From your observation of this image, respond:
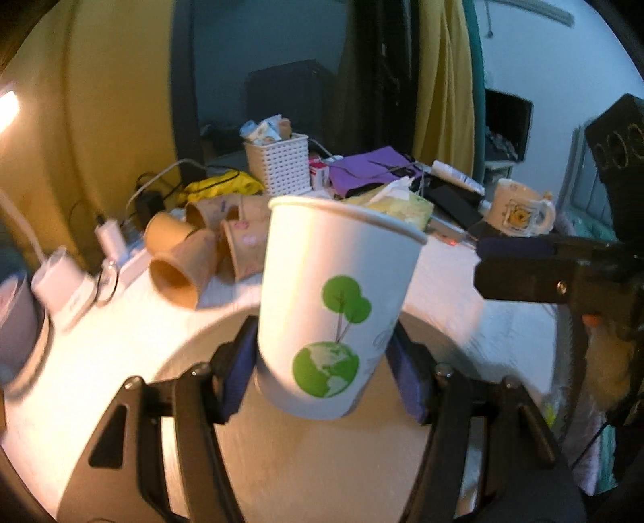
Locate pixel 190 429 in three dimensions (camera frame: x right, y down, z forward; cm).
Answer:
(-3.3, 4.3, 4.5)

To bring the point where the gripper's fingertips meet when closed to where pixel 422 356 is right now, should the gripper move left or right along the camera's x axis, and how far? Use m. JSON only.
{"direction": "right", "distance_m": 0.039}

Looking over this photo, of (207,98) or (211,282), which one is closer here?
(211,282)

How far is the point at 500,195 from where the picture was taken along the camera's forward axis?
340 mm

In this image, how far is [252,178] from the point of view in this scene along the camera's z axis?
1.525 ft

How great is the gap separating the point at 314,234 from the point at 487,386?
82mm

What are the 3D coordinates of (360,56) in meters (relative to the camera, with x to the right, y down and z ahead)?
(0.162, -0.858, 0.764)

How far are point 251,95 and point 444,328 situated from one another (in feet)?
2.01

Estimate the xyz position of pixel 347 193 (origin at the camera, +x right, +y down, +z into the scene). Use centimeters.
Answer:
(4.7, -12.0, 42.8)

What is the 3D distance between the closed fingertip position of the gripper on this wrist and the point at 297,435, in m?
0.10

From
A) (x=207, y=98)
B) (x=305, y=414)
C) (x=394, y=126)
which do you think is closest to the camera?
(x=305, y=414)

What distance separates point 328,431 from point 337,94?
1.00m

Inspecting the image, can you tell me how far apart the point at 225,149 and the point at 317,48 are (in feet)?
1.67

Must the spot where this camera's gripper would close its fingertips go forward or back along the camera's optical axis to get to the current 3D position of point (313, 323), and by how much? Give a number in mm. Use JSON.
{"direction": "back", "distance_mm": 47}

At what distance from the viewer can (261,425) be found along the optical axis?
0.15m

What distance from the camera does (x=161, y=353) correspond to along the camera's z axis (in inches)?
7.95

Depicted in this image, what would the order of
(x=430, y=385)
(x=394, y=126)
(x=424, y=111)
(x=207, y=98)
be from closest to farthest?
(x=430, y=385), (x=207, y=98), (x=424, y=111), (x=394, y=126)

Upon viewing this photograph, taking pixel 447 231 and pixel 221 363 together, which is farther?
pixel 447 231

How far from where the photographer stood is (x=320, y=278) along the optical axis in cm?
8.2

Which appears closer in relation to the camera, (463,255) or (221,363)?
(221,363)

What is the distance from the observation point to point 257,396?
174mm

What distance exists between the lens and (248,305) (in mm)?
258

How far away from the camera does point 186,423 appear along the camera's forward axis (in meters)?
0.05

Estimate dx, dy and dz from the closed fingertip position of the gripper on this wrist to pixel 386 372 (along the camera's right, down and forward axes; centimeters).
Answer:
(5.6, 6.0, 5.9)

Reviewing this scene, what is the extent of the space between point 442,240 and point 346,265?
0.31 metres

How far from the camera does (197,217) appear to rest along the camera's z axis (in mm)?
346

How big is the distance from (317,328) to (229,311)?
0.20m
